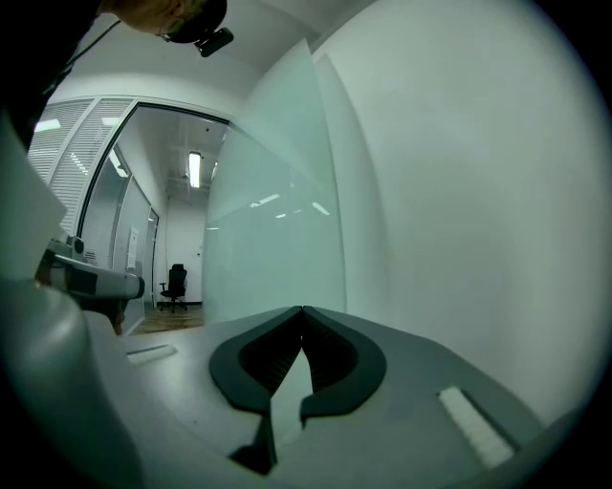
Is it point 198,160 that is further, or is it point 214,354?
point 198,160

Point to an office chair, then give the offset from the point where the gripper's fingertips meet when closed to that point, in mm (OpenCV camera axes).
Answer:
(175, 283), offset (-2904, 931, 2408)

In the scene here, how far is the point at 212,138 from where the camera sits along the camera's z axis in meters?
2.149

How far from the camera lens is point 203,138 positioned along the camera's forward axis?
2.100 m

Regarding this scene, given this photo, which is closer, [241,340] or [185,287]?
[241,340]

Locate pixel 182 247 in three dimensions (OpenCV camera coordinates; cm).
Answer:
(-306.6, 21.3, 295.0)

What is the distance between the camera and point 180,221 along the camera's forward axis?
3.008m

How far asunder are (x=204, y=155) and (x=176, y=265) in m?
2.568

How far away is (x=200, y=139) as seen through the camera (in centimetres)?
210.0

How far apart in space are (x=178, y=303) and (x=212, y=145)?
3.494 metres

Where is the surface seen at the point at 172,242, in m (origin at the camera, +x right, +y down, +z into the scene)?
(-3.276, 0.070, 2.821)

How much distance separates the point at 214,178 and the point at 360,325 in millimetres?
1067

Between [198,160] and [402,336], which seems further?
[198,160]

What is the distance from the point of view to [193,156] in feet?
5.693

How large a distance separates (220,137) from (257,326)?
3311mm

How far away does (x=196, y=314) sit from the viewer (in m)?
2.314

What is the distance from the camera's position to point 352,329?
0.234 feet

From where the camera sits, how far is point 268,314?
93 mm
